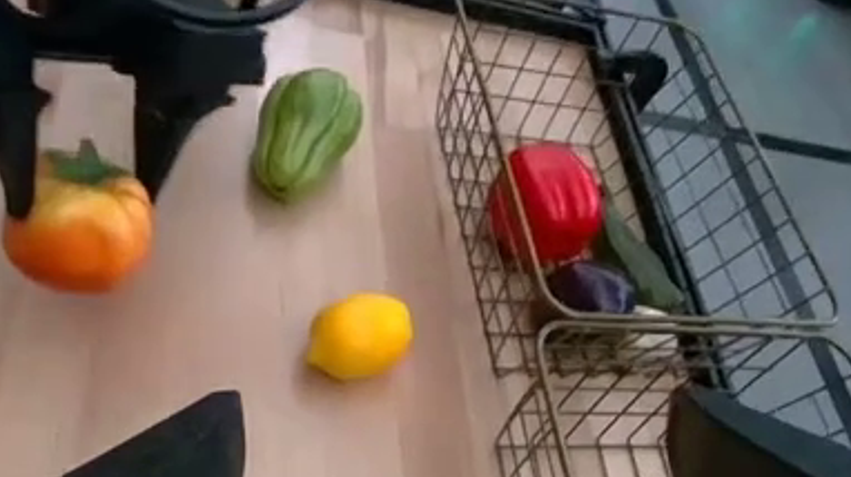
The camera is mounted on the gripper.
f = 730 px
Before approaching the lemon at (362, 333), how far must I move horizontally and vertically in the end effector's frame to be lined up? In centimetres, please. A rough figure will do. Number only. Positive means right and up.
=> (-2, -11)
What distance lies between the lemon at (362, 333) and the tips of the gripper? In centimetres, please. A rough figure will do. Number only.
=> 33
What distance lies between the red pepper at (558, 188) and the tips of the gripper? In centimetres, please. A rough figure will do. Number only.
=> 44
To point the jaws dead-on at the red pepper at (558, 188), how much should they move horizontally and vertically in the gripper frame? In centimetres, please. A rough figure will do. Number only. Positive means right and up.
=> (11, -4)
